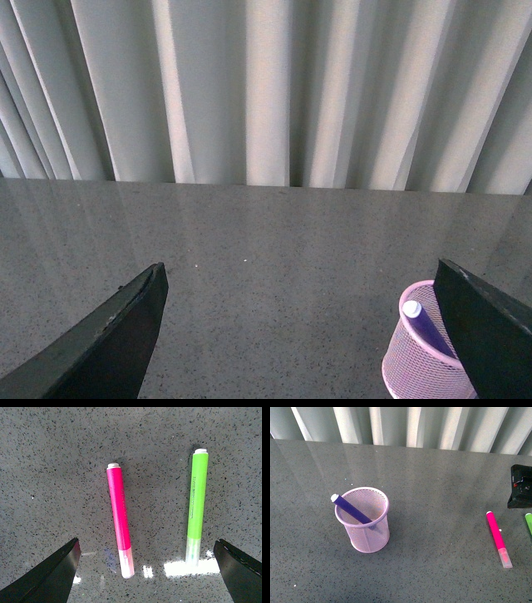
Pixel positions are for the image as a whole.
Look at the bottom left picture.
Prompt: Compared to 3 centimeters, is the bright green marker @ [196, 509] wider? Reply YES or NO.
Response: NO.

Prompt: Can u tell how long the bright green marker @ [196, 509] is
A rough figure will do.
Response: 13 centimeters.

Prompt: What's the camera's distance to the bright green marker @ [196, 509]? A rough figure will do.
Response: 17 centimeters.

